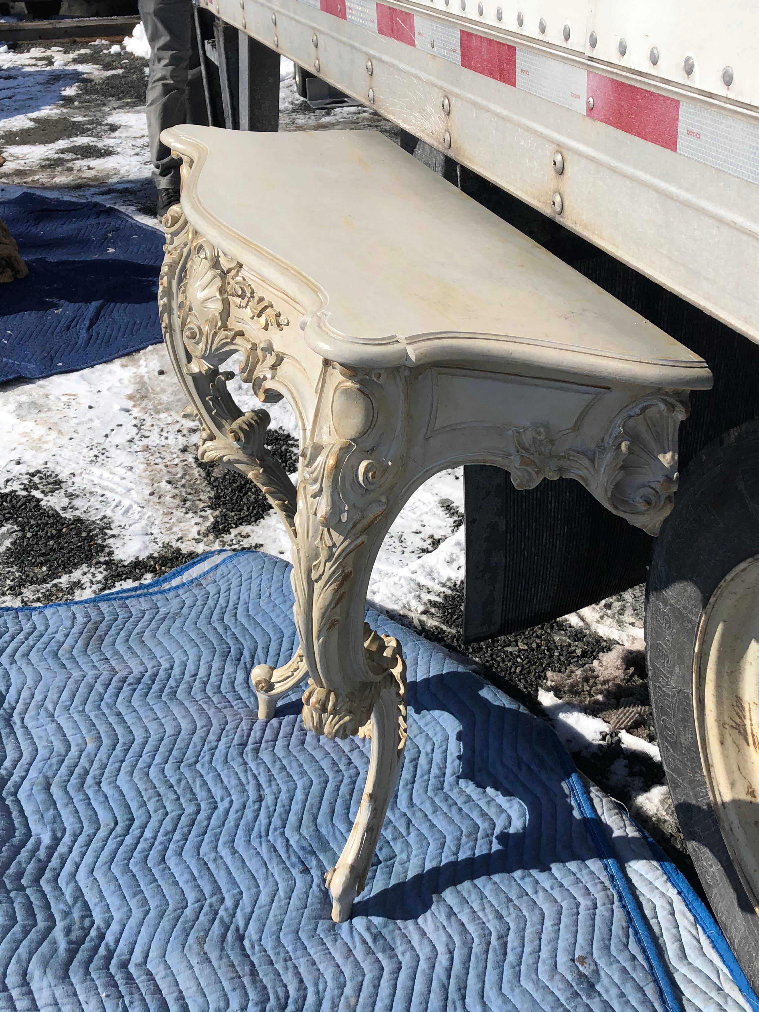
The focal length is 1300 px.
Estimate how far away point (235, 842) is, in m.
2.316
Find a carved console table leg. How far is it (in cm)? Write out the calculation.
Position in the image: (199, 358)
Opposite edges: (179, 208), (272, 714)
Apparent span = √((272 - 179)² + (714 - 208)²) = 514 px
Actual span ≈ 85.7 cm
Distance from the camera = focal length × actual span / apparent span = 1300 × 85.7 / 514 = 216.8 cm
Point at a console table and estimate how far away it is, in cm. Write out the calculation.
Position in the image: (390, 388)
Opposite edges: (335, 133), (347, 916)
Apparent span = √((347 - 335)² + (916 - 133)²) = 783 px
Actual span ≈ 104.5 cm
Distance from the camera = focal length × actual span / apparent span = 1300 × 104.5 / 783 = 173.5 cm
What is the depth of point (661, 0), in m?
1.460
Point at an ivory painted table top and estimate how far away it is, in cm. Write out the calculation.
Position in the image: (409, 260)
Opposite edges: (166, 139), (704, 386)
Apparent span = √((704 - 166)² + (386 - 139)²) = 592 px
Actual span ≈ 82.2 cm
Distance from the camera = focal length × actual span / apparent span = 1300 × 82.2 / 592 = 180.5 cm
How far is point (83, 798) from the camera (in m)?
2.372
